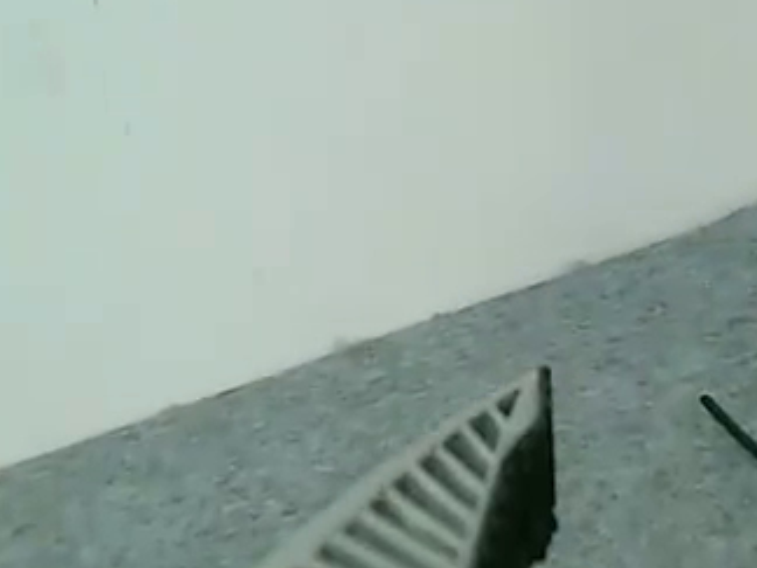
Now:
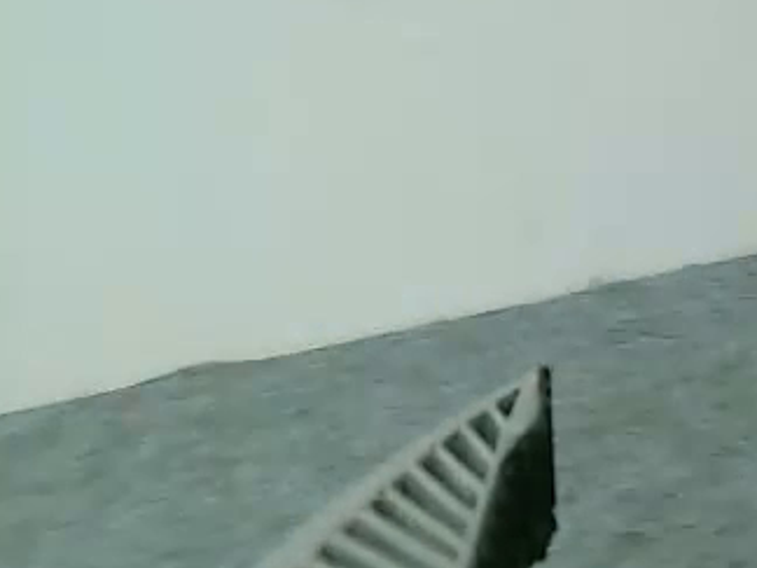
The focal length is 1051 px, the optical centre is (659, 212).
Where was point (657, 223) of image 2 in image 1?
[398, 277]
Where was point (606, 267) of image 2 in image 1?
[349, 328]
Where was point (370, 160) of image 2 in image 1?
[72, 250]
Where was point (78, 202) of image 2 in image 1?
out of view
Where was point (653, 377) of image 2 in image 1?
[402, 434]
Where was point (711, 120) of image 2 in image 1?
[440, 169]
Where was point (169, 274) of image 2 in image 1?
out of view
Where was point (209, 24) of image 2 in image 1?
out of view
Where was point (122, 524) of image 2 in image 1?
out of view
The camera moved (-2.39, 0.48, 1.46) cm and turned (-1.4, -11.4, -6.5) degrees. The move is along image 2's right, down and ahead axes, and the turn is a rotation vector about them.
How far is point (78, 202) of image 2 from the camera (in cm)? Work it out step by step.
Match in image 1: out of view, so can't triangulate
Depth ~ 43.0 cm
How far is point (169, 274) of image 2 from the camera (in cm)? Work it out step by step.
Match in image 1: out of view, so can't triangulate
Depth ~ 45.1 cm
